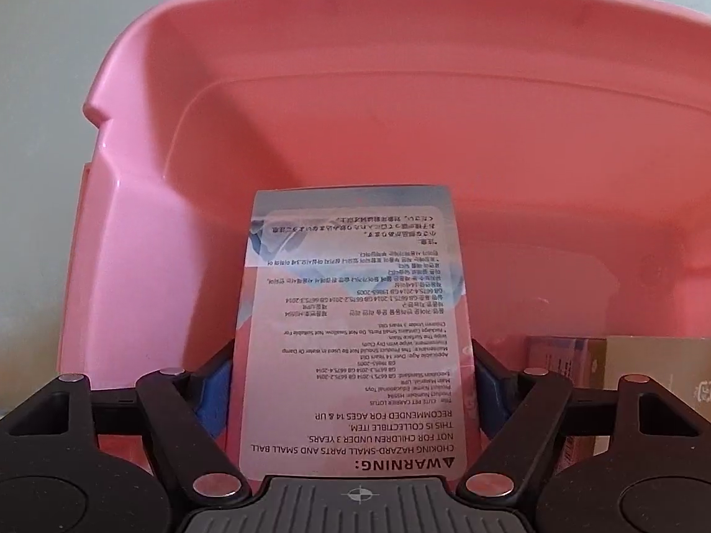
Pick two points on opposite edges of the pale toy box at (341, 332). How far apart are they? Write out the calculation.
Real size ≈ 5.9 cm
Edges: (237, 333), (469, 332)
Apparent size = √((469 - 237)² + (333 - 332)²) = 232 px
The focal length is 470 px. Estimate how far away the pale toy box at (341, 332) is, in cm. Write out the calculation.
Depth = focal length × real size / apparent size = 470 × 5.9 / 232 = 12.0 cm
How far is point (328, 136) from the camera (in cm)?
17.8
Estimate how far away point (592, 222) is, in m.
0.222
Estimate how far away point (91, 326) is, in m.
0.108
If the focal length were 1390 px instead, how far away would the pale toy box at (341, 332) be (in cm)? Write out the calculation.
Depth = focal length × real size / apparent size = 1390 × 5.9 / 232 = 35.3 cm
